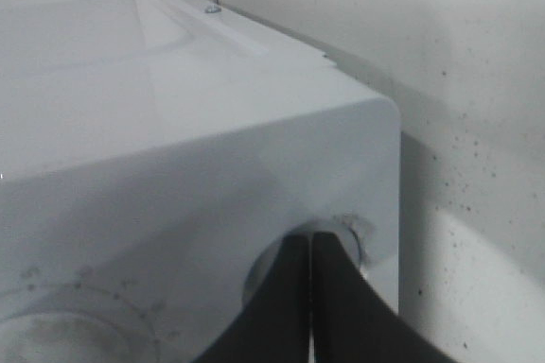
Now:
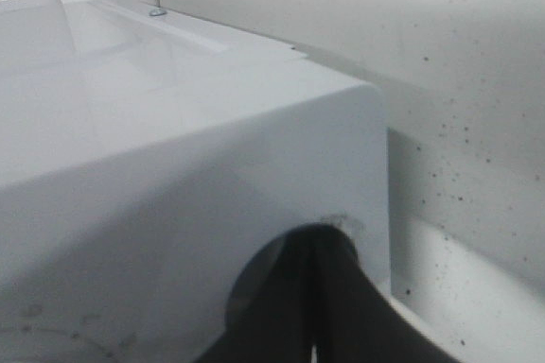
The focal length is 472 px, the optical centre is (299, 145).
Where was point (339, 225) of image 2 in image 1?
[350, 225]
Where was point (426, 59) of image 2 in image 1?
[444, 73]
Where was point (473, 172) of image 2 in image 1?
[480, 184]
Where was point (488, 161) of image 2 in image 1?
[493, 175]
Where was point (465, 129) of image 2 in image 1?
[475, 143]
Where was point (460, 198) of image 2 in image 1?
[468, 209]
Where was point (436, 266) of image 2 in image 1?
[445, 269]
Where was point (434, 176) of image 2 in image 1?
[447, 184]
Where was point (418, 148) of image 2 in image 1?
[434, 157]
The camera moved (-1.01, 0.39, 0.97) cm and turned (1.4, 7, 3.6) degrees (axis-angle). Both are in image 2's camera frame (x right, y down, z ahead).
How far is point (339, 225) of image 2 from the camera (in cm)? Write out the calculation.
In image 1: (350, 225)
Lens distortion: small
Corrected for the turn = (350, 225) rotated by (-1.4, -7, -3.6) degrees = (298, 235)
Disparity in x = 298 - 339 = -41 px
Pixels from centre = 298 - 299 = -1 px
Depth = (focal length * move right - pixels from centre * move ahead) / disparity = (472 * (-1.01) - (-1) * 0.97) / (-41) = (-476.72 - (-0.97)) / (-41) = -475.75 / (-41) = 11.6 cm
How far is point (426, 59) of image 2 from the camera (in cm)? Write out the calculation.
In image 1: (444, 73)
Lens distortion: small
Corrected for the turn = (444, 73) rotated by (-1.4, -7, -3.6) degrees = (378, 80)
Disparity in x = 378 - 426 = -48 px
Pixels from centre = 378 - 299 = 79 px
Depth = (focal length * move right - pixels from centre * move ahead) / disparity = (472 * (-1.01) - 79 * 0.97) / (-48) = (-476.72 - 76.63) / (-48) = -553.35 / (-48) = 11.5 cm
